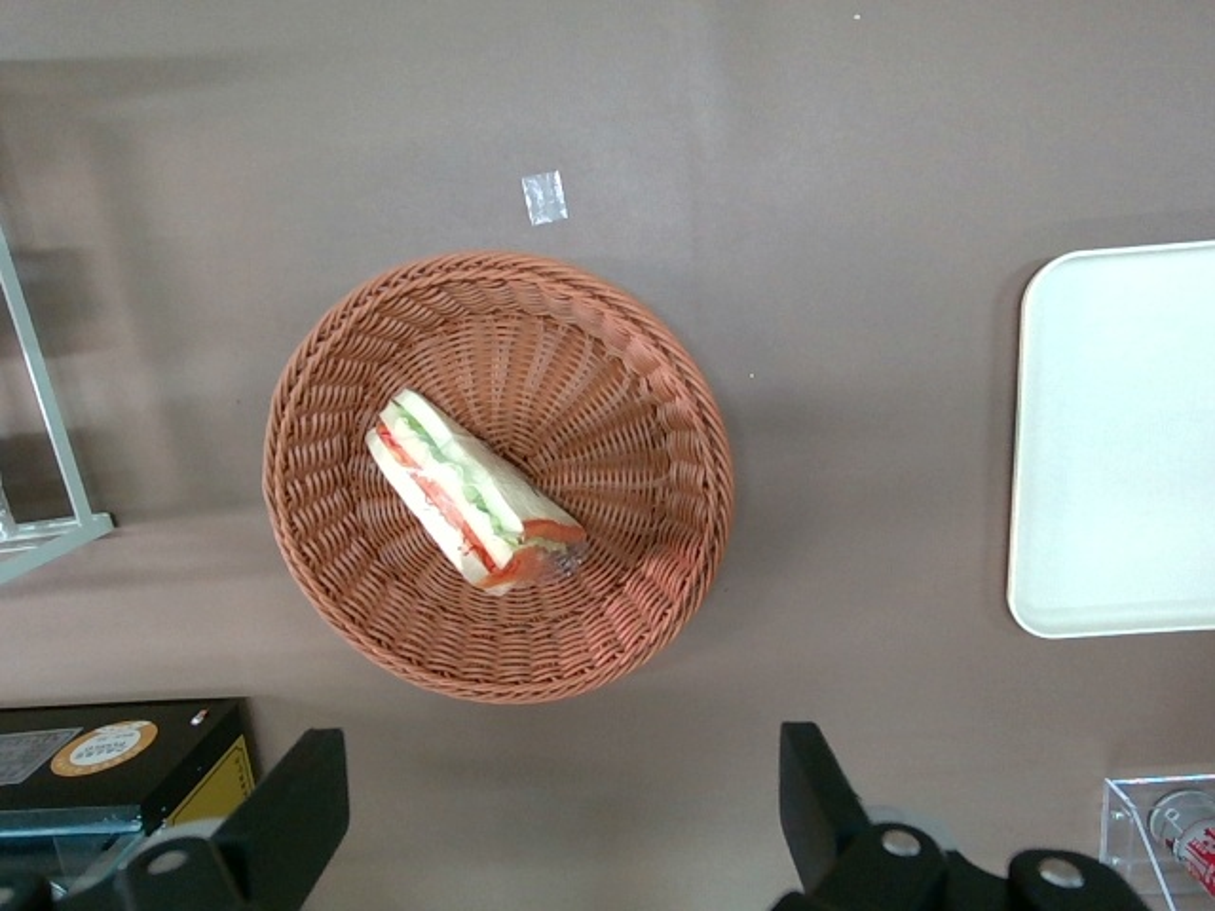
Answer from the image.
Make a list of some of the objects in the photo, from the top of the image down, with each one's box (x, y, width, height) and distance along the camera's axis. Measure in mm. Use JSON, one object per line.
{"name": "white metal rack", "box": [0, 228, 114, 355], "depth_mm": 513}
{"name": "white tray", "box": [1008, 241, 207, 397], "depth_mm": 500}
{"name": "brown wicker basket", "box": [264, 252, 469, 450], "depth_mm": 483}
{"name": "wrapped sandwich", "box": [366, 389, 221, 205], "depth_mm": 404}
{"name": "black box", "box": [0, 698, 256, 190], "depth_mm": 472}

